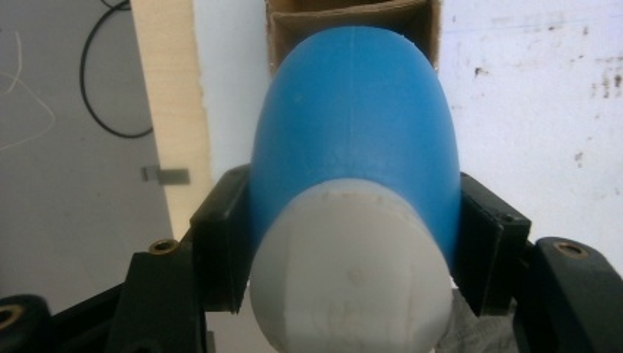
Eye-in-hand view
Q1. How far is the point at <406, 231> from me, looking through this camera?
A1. approx. 62 millimeters

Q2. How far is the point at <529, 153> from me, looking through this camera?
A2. approx. 343 millimeters

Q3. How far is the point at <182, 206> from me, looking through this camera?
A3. approx. 432 millimeters

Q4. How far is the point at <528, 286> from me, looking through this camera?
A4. approx. 71 millimeters

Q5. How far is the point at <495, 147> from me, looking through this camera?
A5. approx. 345 millimeters

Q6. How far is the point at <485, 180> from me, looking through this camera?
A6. approx. 355 millimeters

